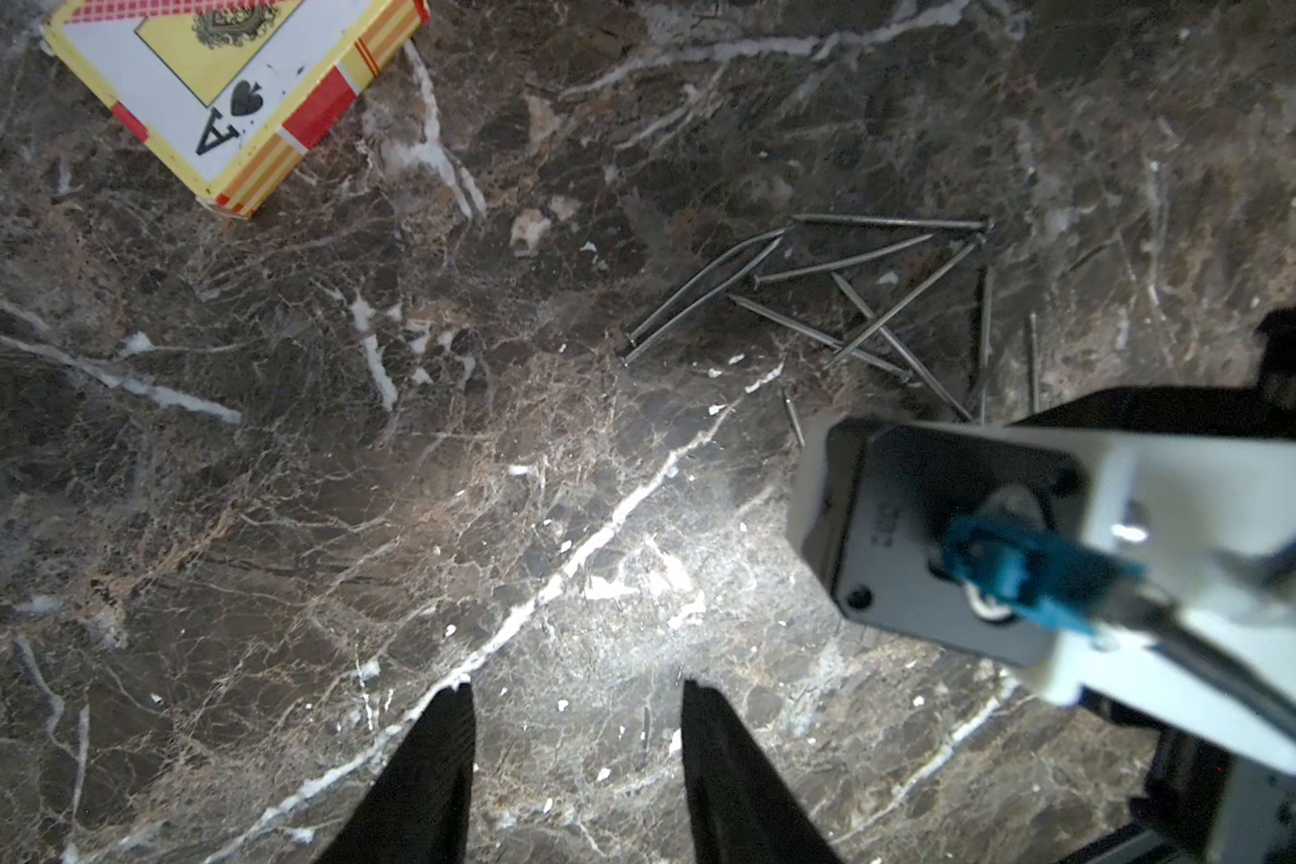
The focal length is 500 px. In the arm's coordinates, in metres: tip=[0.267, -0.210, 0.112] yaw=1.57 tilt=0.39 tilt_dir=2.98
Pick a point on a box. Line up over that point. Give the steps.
Box: pixel (227, 81)
Where the gripper would land: (564, 546)
Error right in the picture ≈ -0.103 m
Error up in the picture ≈ 0.146 m
Picture right, in the arm's axes = (cos(yaw), sin(yaw)) = (cos(1.57), sin(1.57)) = (0.001, 1.000)
Picture up, in the arm's axes = (-sin(yaw), cos(yaw)) = (-1.000, 0.001)
Move = error right × picture right + error up × picture up = -0.103 × (0.001, 1.000) + 0.146 × (-1.000, 0.001) = (-0.146, -0.103) m
New position = tip + move = (0.267, -0.210) + (-0.146, -0.103) = (0.121, -0.313) m
Length of the move = √((-0.146)² + (-0.103)²) = 0.179 m
Already lined up (within 0.02 m)? 0.179 ≥ 0.02, so no
